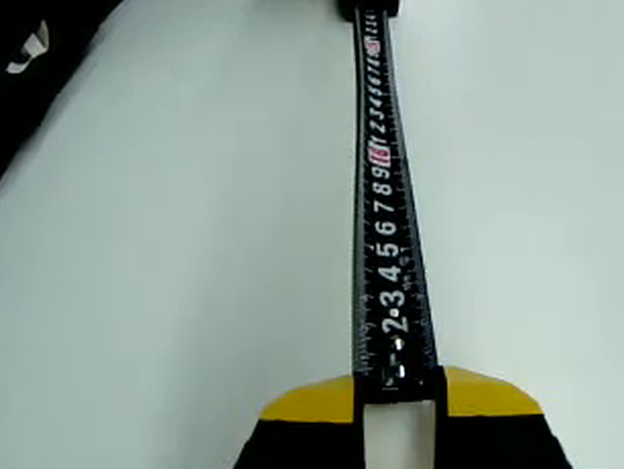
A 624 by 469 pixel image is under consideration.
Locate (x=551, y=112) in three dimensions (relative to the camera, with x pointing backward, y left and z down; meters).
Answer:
(-0.187, -0.121, -0.061)

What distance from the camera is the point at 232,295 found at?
0.569 feet

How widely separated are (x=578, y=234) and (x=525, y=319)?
4.5 cm

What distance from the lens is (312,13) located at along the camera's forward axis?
0.302 meters

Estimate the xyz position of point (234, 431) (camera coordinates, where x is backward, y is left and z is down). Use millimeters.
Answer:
(-141, 30, 70)

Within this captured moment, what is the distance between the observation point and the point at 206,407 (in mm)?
149

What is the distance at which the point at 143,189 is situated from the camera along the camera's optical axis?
22.5 cm

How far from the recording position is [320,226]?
7.20 inches

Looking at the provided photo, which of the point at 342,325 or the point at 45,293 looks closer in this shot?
the point at 342,325

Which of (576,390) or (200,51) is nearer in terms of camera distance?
(576,390)

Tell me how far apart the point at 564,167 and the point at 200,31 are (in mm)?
301

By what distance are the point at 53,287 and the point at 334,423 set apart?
0.602 feet

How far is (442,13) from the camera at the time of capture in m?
0.264

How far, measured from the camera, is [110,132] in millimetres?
268

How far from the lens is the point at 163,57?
1.030 ft

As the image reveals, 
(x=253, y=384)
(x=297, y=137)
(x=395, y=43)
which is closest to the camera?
(x=253, y=384)

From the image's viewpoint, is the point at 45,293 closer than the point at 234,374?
No

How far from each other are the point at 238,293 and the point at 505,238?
0.357 feet

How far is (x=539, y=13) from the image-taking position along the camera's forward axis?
0.242m

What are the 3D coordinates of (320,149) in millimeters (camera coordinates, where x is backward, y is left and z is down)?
(-209, -4, -42)

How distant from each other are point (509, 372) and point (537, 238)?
0.186 ft

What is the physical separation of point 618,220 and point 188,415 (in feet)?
0.618

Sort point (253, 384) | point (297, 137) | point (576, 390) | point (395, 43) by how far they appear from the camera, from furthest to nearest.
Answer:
point (395, 43), point (297, 137), point (253, 384), point (576, 390)
